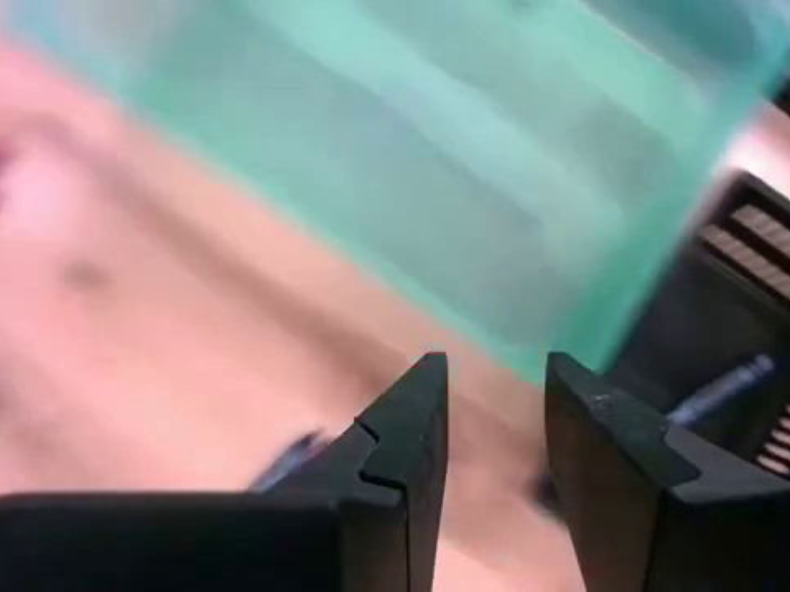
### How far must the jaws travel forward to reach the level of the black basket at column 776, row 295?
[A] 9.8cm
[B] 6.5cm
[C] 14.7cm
[C] 14.7cm

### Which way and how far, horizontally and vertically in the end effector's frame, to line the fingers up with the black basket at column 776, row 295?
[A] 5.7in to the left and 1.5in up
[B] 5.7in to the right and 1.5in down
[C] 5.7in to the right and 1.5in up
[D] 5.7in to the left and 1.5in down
[B] 5.7in to the right and 1.5in down

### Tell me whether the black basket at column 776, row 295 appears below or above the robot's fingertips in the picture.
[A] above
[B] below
[A] above

